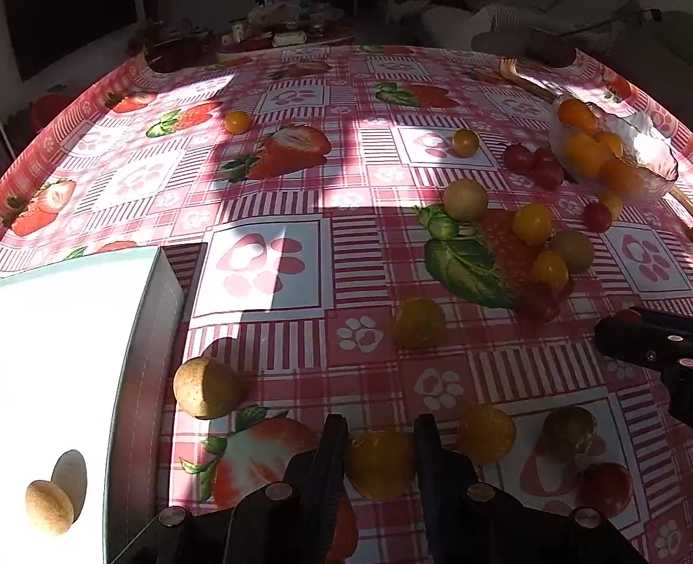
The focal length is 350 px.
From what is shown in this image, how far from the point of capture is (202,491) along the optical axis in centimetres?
10.7

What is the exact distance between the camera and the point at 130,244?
0.652ft

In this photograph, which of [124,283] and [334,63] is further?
[334,63]

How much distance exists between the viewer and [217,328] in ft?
0.51

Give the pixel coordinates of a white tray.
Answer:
(35, 373)

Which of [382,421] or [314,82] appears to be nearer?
[382,421]

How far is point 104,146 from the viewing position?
32.2cm

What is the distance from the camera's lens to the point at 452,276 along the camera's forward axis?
0.553ft

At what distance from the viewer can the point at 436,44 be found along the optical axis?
5.794 feet

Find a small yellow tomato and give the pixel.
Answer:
(381, 467)

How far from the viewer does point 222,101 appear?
353mm

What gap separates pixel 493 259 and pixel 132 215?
0.24 metres

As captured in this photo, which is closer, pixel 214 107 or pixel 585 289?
pixel 585 289

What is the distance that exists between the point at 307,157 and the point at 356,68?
0.26 m

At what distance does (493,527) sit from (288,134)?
0.940ft

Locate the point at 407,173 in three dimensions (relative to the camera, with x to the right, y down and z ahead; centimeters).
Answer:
(4.0, -7.4, 22.9)

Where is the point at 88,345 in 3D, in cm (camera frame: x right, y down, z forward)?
(-10.2, 2.0, 11.0)

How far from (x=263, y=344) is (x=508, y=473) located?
0.11 metres

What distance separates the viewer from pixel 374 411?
0.416 ft
